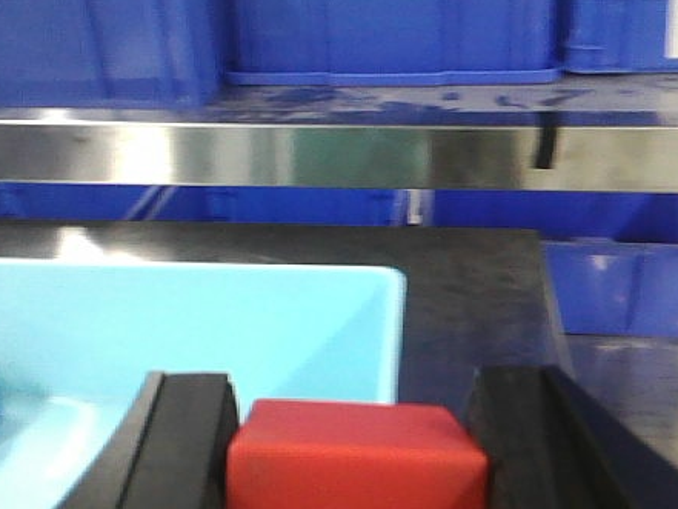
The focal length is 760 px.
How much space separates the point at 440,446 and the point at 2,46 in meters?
0.729

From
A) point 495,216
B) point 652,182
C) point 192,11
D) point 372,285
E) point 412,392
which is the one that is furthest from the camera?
point 495,216

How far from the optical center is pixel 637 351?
1.191 m

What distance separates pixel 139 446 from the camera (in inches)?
3.80

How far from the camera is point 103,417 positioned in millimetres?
486

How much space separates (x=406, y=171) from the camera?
64.9 cm

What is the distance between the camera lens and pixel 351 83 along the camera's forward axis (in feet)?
2.570

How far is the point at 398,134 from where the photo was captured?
634 mm

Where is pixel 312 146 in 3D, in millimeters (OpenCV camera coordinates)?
(-22, -93, 650)

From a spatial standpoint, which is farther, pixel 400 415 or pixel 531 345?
pixel 531 345

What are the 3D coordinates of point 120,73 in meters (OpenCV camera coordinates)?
(-0.205, -0.171, 0.713)

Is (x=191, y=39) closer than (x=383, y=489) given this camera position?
No

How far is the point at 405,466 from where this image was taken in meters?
0.100

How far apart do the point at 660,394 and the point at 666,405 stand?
0.89 inches

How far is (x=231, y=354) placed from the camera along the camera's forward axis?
0.473m

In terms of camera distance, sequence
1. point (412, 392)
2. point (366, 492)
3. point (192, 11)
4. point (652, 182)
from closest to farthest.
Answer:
point (366, 492) < point (412, 392) < point (652, 182) < point (192, 11)

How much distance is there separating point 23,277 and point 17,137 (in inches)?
10.47

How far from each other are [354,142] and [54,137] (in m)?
0.267

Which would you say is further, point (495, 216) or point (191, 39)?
point (495, 216)

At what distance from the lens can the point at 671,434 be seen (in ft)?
3.402

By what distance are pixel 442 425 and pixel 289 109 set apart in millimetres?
606

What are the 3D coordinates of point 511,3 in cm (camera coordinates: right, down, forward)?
(17.1, -25.0, 74.4)

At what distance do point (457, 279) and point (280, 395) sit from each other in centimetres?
20.0
